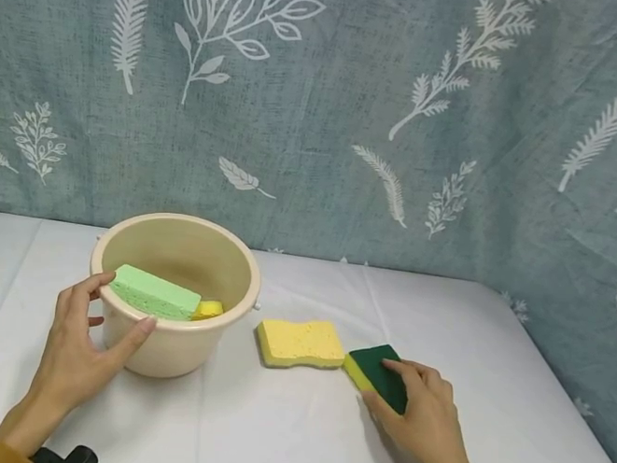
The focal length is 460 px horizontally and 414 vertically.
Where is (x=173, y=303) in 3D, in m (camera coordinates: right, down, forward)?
(-0.150, 0.091, 0.506)

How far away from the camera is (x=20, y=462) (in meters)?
0.334

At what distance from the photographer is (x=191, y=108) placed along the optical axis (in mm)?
589

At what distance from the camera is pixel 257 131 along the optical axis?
60.4 cm

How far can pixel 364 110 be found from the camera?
0.634 meters

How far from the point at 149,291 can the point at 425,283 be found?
1.825 ft

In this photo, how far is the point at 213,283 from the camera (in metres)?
0.593

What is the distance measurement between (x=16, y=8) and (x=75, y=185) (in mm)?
292

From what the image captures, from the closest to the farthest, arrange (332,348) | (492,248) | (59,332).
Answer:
(59,332) → (332,348) → (492,248)

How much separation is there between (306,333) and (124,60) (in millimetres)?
468

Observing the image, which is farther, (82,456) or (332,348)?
(332,348)

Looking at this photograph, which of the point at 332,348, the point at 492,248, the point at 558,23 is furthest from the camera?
the point at 492,248

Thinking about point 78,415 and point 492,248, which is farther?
point 492,248

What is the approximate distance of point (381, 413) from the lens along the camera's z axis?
603mm

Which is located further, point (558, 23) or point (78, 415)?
point (558, 23)

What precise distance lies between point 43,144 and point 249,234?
0.369 metres

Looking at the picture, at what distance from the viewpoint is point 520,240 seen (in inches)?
31.68

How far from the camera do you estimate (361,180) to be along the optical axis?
29.00 inches

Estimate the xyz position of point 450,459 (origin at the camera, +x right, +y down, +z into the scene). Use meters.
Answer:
(0.135, 0.253, 0.524)

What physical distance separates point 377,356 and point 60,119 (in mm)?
564

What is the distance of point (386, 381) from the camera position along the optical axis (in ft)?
2.137

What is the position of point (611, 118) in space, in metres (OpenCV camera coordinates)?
(0.339, -0.147, 0.643)

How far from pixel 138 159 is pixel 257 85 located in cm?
21.6
